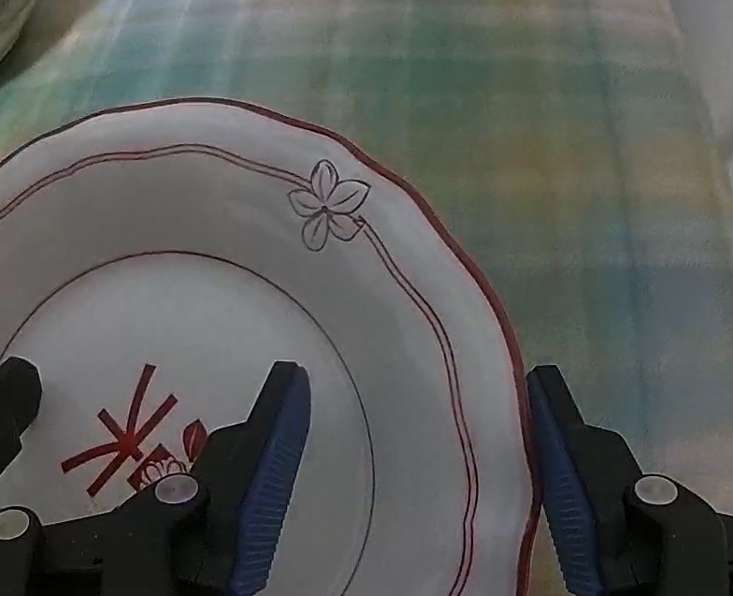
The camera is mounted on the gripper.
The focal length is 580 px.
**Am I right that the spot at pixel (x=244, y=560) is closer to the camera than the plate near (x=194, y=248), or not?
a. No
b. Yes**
b

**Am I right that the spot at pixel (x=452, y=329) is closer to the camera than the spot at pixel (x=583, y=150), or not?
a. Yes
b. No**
a

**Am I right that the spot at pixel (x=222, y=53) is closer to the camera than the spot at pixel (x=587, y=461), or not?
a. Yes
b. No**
b

